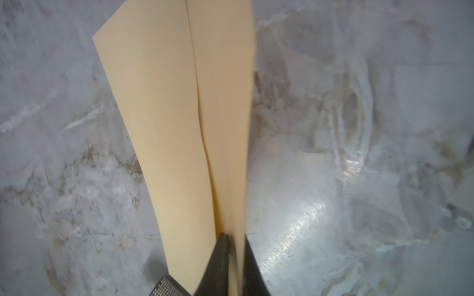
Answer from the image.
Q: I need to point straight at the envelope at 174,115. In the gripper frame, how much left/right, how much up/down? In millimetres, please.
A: Left 52mm, then up 47mm.
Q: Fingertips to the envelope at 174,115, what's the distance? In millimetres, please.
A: 103mm.
